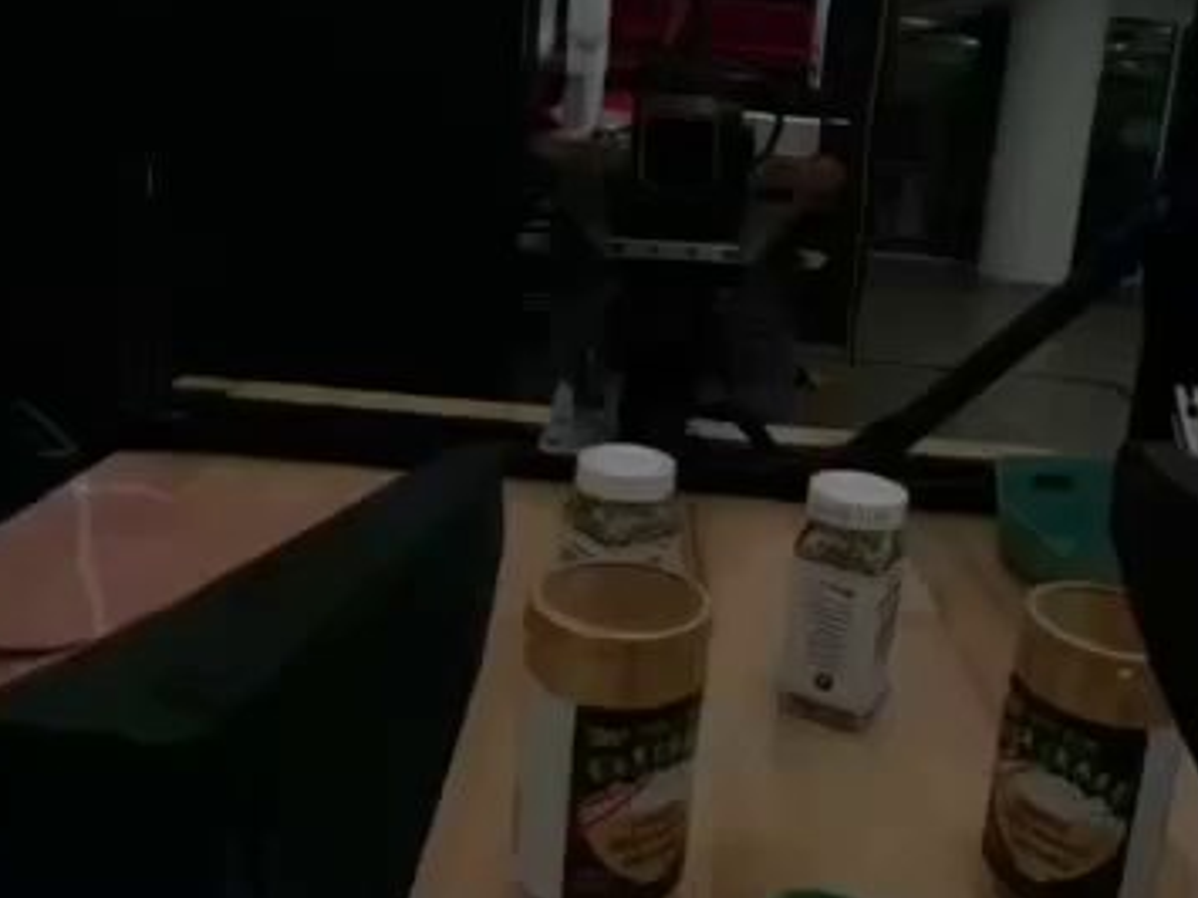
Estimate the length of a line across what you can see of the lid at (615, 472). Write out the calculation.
True size ≈ 4.3 cm
Endpoints: (575, 472), (673, 472)
Size in pixels = 673 - 575 = 98 px
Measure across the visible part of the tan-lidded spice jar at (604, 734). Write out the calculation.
True size ≈ 5.4 cm
Endpoints: (520, 731), (692, 738)
Size in pixels = sqrt((692 - 520)^2 + (738 - 731)^2) = 172 px
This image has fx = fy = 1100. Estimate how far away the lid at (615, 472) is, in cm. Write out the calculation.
Depth = focal length * true size / size in pixels = 1100 * 4.3 / 98 = 48.3 cm
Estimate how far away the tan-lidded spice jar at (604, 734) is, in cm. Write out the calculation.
Depth = focal length * true size / size in pixels = 1100 * 5.4 / 172 = 34.5 cm
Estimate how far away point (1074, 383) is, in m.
4.227
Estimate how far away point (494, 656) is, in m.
0.506
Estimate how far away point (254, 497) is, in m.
0.580
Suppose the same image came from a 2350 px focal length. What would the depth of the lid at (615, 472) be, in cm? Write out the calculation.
Depth = focal length * true size / size in pixels = 2350 * 4.3 / 98 = 103.1 cm
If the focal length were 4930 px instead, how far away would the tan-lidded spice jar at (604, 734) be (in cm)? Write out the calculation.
Depth = focal length * true size / size in pixels = 4930 * 5.4 / 172 = 154.8 cm
